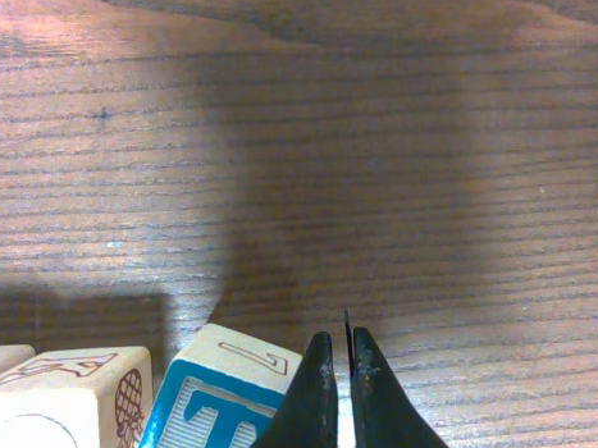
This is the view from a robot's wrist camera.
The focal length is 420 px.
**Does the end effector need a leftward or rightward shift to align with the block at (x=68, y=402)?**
left

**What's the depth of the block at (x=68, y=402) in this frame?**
3.3 inches

